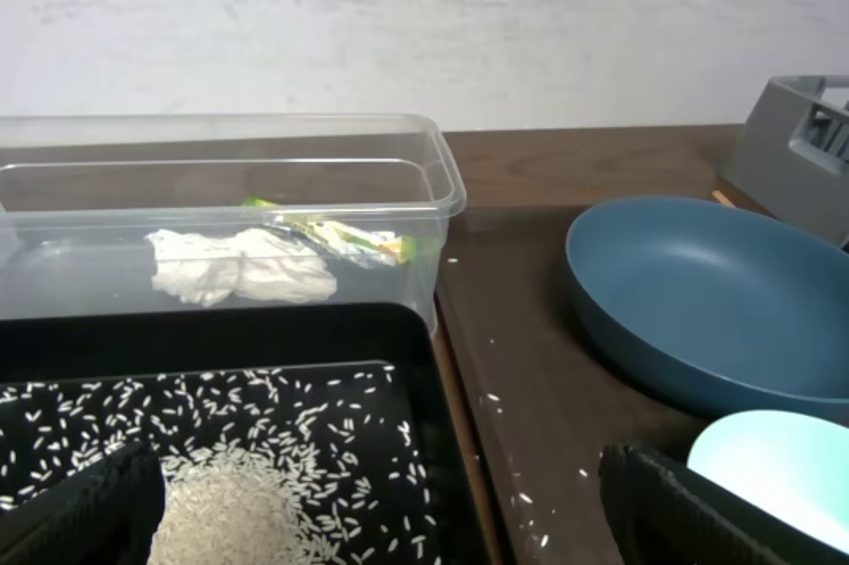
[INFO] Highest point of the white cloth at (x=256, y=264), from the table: 8.1 centimetres
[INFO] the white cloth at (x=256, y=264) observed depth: 28.5 centimetres
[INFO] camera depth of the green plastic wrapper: 28.1 centimetres
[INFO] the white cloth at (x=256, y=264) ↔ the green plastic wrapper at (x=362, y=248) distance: 6.0 centimetres
